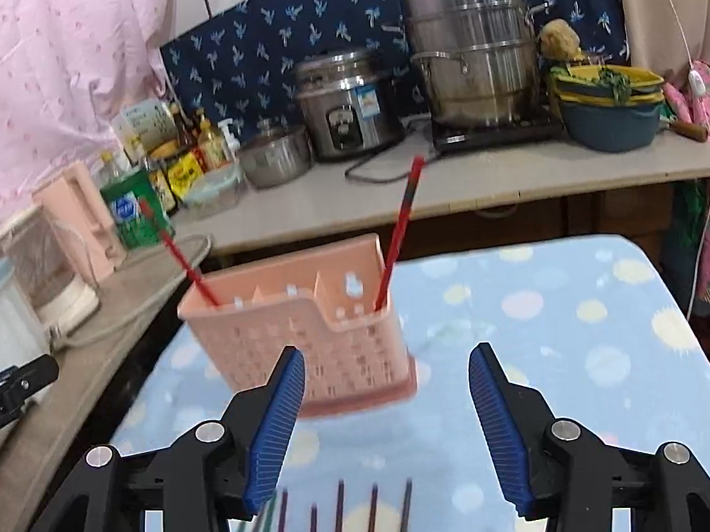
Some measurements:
[request] I'm about to grab the silver rice cooker. How wide is it?
[reply] About 0.219 m.
[request] Estimate how far from the lens the silver rice cooker is.
[reply] About 0.832 m.
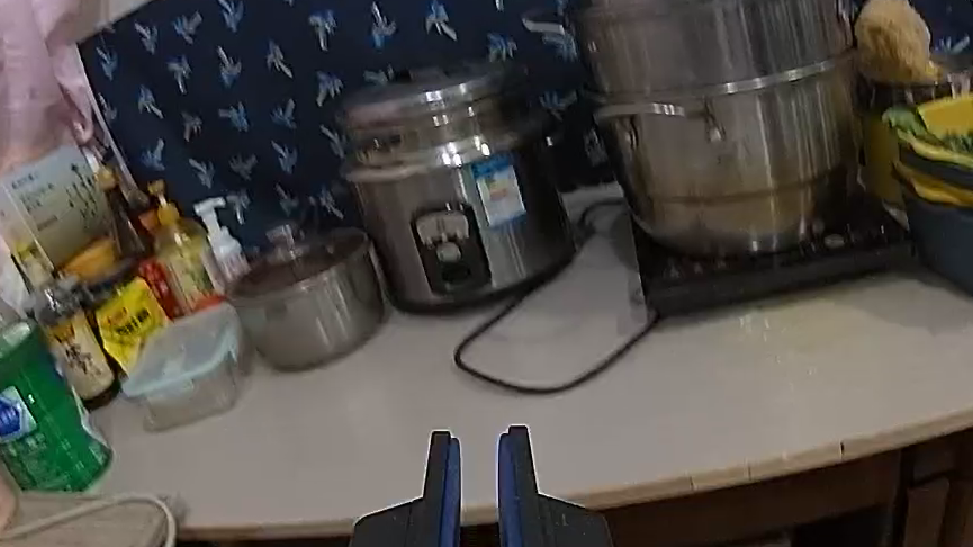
[request] Estimate how far from the lens the silver rice cooker @ (449, 163) is.
[reply] About 0.731 m.
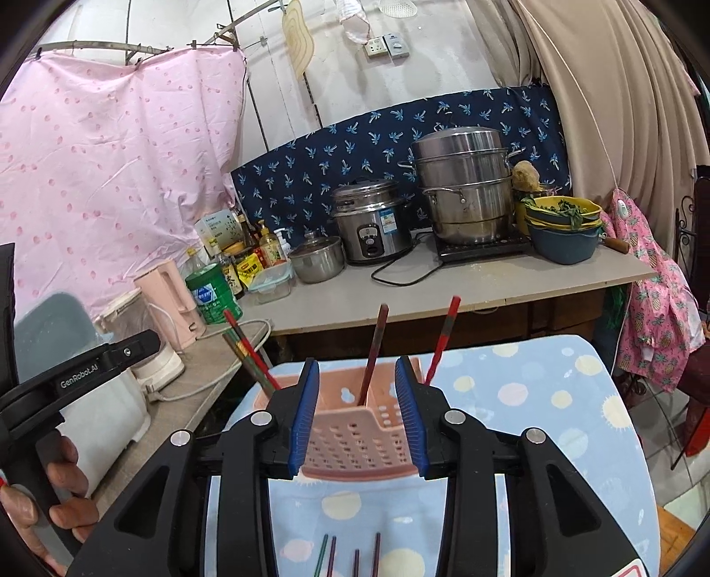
[request] Estimate how far from the lens the rice cooker is.
[reply] About 0.808 m.
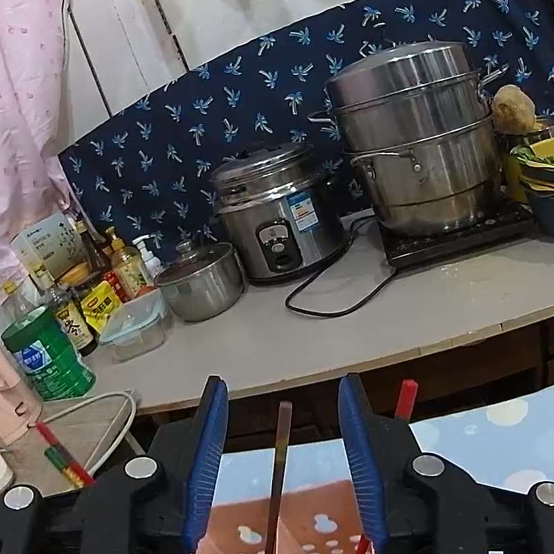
[request] Estimate how far from the lens the rice cooker is.
[reply] About 0.788 m.
